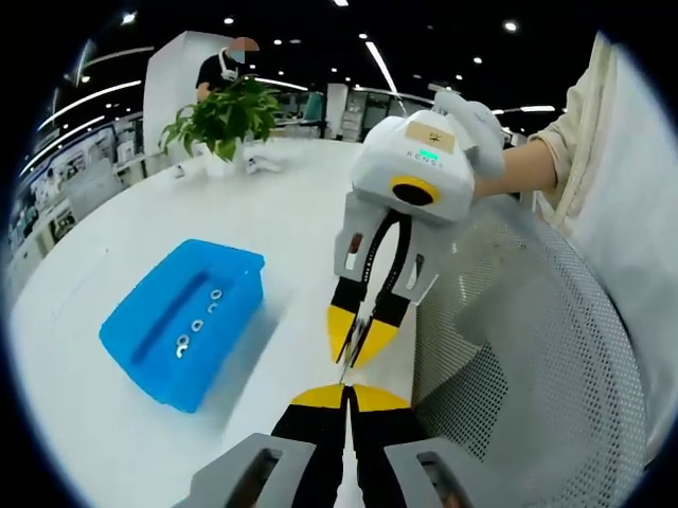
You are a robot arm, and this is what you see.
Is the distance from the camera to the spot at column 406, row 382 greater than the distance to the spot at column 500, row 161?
Yes.
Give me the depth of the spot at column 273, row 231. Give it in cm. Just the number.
35.2
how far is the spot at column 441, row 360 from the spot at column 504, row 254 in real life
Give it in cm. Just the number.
14.7
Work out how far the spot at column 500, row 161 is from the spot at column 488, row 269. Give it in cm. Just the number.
18.1
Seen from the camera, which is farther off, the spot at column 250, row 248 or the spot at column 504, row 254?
spot at column 250, row 248
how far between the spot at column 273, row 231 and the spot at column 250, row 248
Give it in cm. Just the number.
5.8
